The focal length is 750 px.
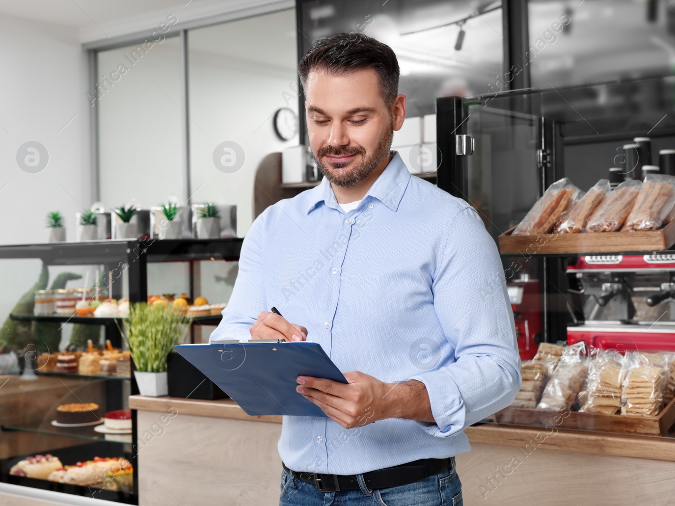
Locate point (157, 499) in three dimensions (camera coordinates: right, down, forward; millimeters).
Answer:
(-649, 888, 2679)

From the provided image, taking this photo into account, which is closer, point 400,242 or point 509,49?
point 400,242

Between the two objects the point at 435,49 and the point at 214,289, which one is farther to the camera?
the point at 435,49

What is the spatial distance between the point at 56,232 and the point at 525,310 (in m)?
2.20

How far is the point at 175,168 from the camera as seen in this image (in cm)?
536

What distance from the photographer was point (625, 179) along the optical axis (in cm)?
194

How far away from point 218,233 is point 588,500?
191cm

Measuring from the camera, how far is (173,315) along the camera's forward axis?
2765mm

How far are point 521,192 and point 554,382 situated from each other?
517mm

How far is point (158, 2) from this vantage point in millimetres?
5030

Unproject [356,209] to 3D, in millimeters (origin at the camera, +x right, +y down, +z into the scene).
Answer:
(36, -81, 1394)

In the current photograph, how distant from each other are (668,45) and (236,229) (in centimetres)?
224

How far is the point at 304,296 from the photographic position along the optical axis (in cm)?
138

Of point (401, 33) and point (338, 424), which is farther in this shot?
point (401, 33)

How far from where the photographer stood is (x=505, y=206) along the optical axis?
6.66ft

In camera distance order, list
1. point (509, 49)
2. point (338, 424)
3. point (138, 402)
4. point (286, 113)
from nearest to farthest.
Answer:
point (338, 424) < point (138, 402) < point (509, 49) < point (286, 113)

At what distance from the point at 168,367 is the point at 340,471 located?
1.56m

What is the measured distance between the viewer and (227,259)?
306cm

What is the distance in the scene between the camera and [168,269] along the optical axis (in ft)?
9.67

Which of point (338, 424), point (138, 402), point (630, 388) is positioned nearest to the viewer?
point (338, 424)

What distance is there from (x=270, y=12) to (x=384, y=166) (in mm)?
3842

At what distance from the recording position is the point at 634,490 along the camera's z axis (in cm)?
178

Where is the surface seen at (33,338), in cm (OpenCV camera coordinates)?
(-134, 38, 327)
